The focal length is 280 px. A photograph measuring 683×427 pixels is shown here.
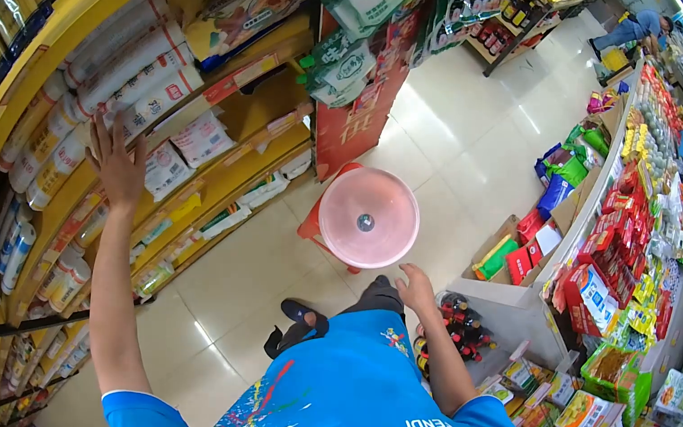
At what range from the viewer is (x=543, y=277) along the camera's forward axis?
69.3cm

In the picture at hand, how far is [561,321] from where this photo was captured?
0.654m

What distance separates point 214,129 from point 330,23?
1.183 feet

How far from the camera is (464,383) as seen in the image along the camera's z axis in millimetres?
391

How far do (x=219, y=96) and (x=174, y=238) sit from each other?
2.207 ft

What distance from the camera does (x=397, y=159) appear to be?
5.091ft

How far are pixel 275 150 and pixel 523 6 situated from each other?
177.0cm

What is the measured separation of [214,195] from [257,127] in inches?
14.29

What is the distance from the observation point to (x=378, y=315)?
661mm

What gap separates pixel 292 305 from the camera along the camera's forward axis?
1348 millimetres

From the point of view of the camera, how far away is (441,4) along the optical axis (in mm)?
453

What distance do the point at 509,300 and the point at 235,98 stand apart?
3.826 feet

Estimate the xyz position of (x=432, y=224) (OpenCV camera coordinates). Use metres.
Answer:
(0.512, 0.064, 1.505)

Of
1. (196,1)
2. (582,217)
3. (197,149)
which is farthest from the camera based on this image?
(582,217)

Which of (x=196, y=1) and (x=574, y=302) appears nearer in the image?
(x=196, y=1)

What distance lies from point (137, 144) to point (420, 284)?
59.3 cm

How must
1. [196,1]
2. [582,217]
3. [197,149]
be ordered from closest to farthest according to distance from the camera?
[196,1], [197,149], [582,217]

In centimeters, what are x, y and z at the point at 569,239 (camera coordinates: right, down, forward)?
(81.6, 9.4, 74.5)

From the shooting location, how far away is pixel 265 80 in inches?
27.00

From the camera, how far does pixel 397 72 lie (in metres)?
0.835

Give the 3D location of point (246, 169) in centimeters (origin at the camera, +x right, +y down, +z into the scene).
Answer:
(-33.4, -15.3, 92.6)

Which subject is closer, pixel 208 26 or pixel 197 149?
pixel 208 26
